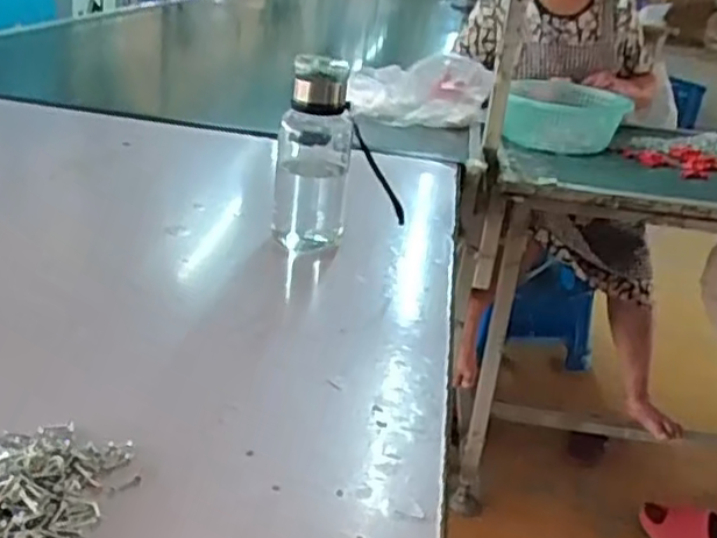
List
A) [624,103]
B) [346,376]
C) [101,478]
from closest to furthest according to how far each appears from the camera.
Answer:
[101,478]
[346,376]
[624,103]

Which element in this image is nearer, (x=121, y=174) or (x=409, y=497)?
(x=409, y=497)

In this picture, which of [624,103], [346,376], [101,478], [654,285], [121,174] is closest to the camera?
[101,478]

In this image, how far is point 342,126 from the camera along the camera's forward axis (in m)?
0.934

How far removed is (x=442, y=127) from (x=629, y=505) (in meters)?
0.991

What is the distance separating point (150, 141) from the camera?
1490mm

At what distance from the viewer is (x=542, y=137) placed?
1647 millimetres

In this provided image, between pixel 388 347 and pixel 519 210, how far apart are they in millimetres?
959

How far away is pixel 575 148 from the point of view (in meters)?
1.671

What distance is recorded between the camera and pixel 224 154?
149.3cm

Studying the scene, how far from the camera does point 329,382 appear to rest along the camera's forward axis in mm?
690

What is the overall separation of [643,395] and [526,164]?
73.8 cm

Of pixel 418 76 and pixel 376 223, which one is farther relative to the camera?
pixel 418 76

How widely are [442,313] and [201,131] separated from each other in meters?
0.784

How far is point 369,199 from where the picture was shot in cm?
99.5

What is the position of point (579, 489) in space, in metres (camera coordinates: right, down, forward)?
(0.523, 0.525, 1.906)

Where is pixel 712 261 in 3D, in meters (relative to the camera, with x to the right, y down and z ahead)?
(0.660, -0.014, 1.508)

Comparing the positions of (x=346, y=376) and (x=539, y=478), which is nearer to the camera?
(x=346, y=376)

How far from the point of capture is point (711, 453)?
6.367 feet

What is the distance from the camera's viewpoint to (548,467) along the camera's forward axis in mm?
1923

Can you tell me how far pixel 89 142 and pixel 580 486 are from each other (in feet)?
4.486

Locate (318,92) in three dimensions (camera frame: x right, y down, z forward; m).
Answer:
(-0.046, -0.203, 0.907)

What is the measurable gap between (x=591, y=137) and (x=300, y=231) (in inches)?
37.24
